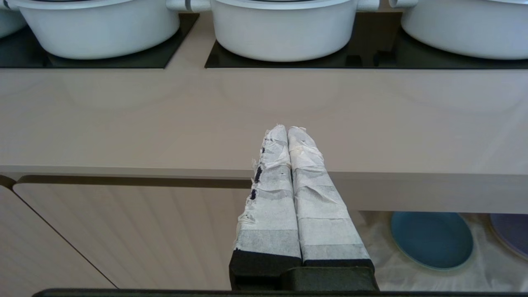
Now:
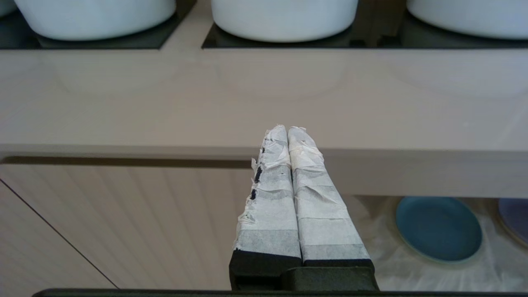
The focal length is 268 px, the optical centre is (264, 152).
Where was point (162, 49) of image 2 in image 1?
[167, 68]
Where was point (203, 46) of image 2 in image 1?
[206, 65]
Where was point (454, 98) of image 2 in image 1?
[444, 120]
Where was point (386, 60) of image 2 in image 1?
[381, 80]
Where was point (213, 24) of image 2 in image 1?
[216, 44]
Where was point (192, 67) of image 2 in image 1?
[196, 86]
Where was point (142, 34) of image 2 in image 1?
[147, 52]
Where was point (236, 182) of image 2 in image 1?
[238, 200]
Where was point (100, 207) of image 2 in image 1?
[111, 222]
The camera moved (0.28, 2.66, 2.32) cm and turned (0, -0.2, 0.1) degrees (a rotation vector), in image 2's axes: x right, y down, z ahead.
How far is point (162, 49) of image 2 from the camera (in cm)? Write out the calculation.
Match in image 1: (167, 68)
Lens distortion: small
Corrected for the turn = (167, 68) rotated by (0, 0.2, -0.1) degrees = (168, 68)
Parallax in y = 68 − 49 = 19 px
Pixels from centre = 68 − 152 = -84 px
Depth = (focal length × move down − pixels from centre × move ahead) ÷ parallax = (268 × 2.66 − (-84) × 2.32) ÷ 19 = (712.88 − (-194.88)) ÷ 19 = 907.76 ÷ 19 = 47.8 cm
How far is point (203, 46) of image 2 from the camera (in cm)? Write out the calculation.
Match in image 1: (206, 65)
Lens distortion: small
Corrected for the turn = (206, 65) rotated by (0, 0.2, -0.1) degrees = (207, 65)
Parallax in y = 65 − 46 = 19 px
Pixels from centre = 65 − 152 = -87 px
Depth = (focal length × move down − pixels from centre × move ahead) ÷ parallax = (268 × 2.66 − (-87) × 2.32) ÷ 19 = (712.88 − (-201.84)) ÷ 19 = 914.72 ÷ 19 = 48.1 cm
